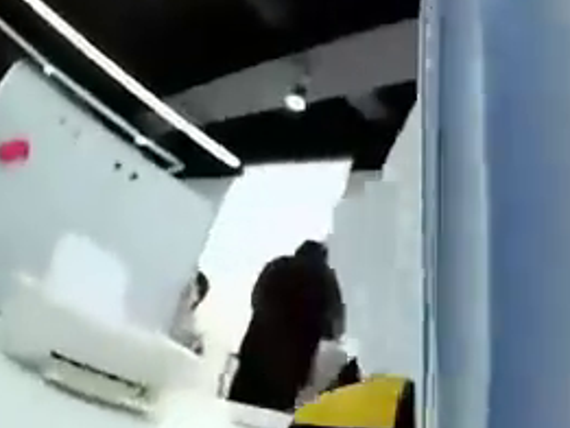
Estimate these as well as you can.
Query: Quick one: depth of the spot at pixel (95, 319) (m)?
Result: 0.816
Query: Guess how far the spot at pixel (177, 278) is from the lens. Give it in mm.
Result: 1529
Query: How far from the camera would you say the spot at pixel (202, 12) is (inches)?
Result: 123.6
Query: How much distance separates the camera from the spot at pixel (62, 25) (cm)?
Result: 367.2
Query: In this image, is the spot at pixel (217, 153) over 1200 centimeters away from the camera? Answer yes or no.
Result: no
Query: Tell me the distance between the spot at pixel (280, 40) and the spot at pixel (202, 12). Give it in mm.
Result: 656
